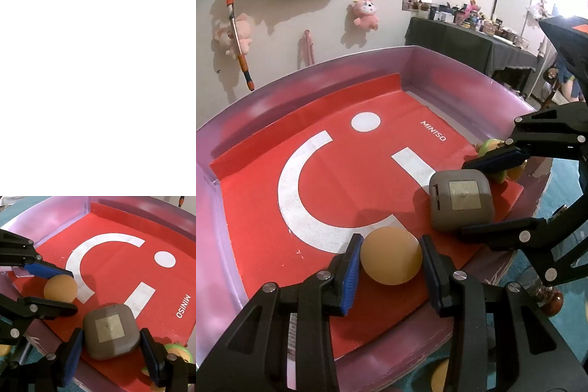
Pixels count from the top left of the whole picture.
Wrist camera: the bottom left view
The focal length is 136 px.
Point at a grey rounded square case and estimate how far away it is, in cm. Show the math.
Pixel: (112, 331)
Endpoints: (85, 339), (136, 324)
Size in the image = √((136 − 85)² + (339 − 324)²) = 53 px
Real size ≈ 4.7 cm
Distance from the camera = focal length × real size ÷ size in the image = 136 × 4.7 ÷ 53 = 12.1 cm
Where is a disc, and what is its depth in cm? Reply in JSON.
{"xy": [60, 289], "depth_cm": 13.5}
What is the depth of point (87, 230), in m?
0.213
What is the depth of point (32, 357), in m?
0.118
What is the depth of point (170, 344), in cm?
10.6
